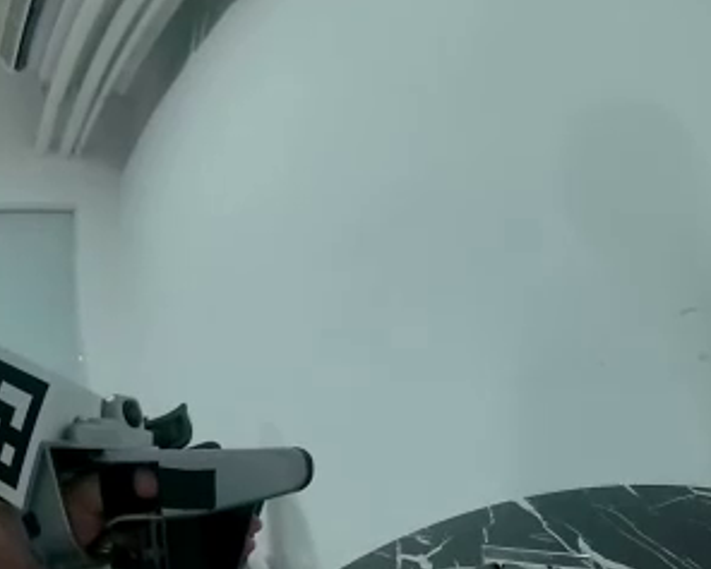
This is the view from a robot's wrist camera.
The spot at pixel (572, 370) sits 51.1cm from the camera.
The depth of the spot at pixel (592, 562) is 27.5cm.
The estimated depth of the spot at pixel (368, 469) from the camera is 84.4cm.
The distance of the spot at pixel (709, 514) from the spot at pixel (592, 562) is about 18.8cm.
